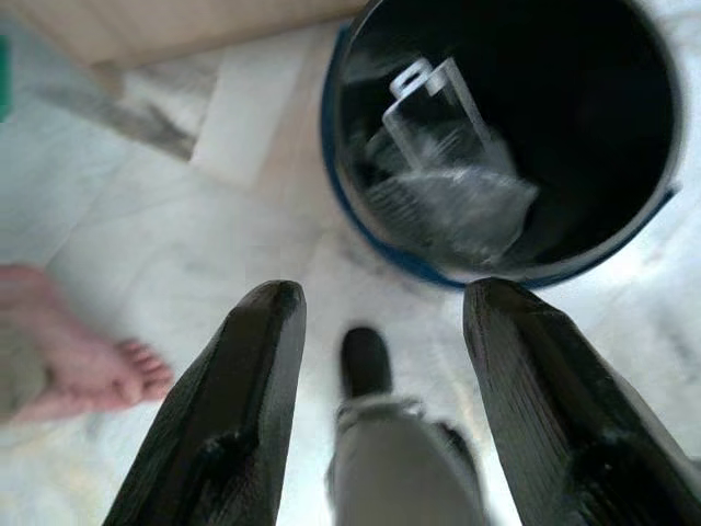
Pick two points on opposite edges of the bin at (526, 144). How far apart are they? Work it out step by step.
Real size ~ 29.6 cm
Edges: (322, 144), (680, 144)
Size in the image = 680 - 322 = 358 px
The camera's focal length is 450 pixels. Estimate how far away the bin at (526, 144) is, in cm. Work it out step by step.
Depth = focal length * real size / size in the image = 450 * 29.6 / 358 = 37.2 cm
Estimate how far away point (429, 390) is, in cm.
59.7
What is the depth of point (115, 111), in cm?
69.7
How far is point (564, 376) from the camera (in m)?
0.064
